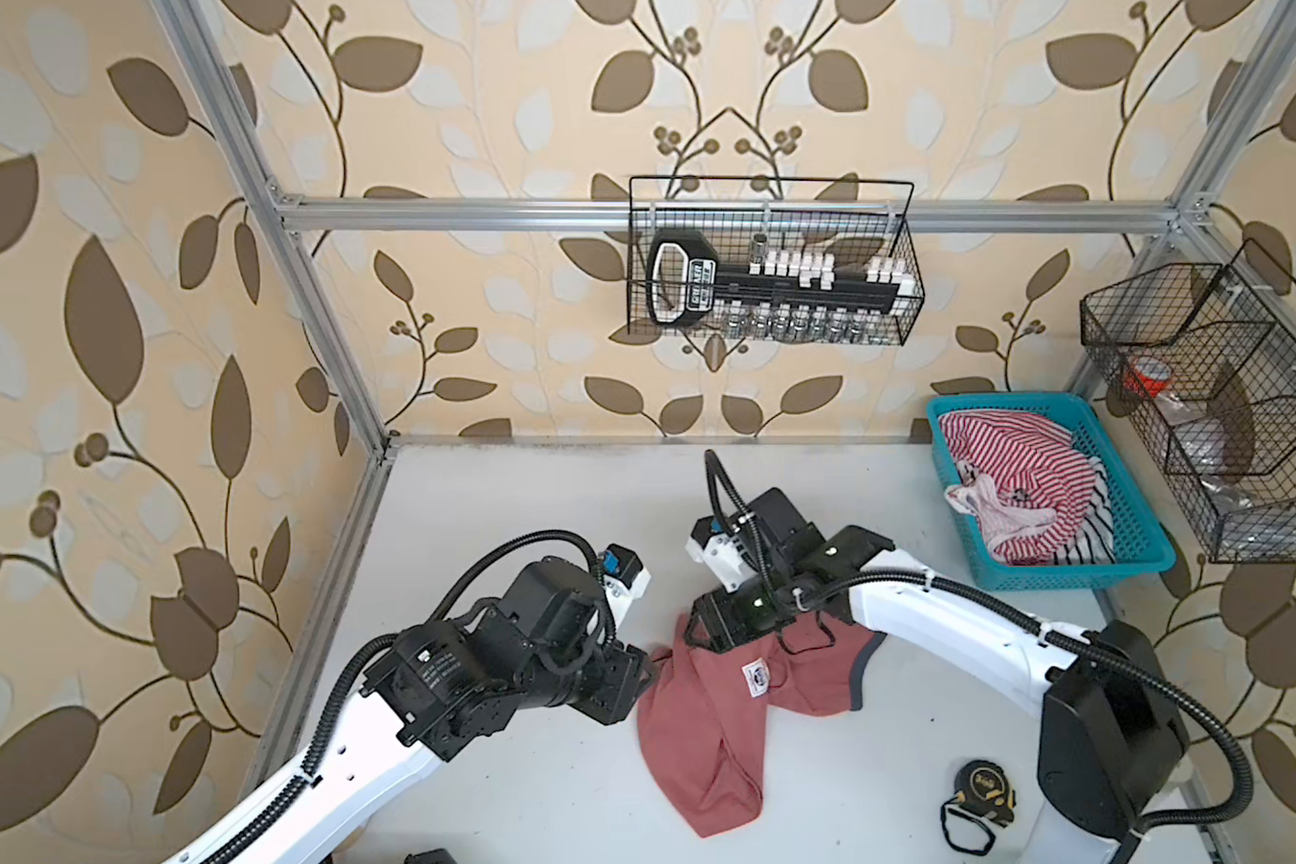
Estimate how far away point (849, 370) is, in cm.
115.3
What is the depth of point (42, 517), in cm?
61.4
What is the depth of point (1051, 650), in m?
0.50
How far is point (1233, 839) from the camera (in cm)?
86.3
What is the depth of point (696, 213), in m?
0.91
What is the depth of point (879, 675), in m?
0.95
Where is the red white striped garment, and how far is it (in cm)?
(1035, 464), 106.5 cm
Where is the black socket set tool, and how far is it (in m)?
(774, 295), 0.863 m
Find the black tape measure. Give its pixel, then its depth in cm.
(961, 808), 83.5 cm
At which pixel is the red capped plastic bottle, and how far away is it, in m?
(1216, 448), 0.803 m
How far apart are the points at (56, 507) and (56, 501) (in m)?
0.005
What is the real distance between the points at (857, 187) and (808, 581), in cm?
58.0
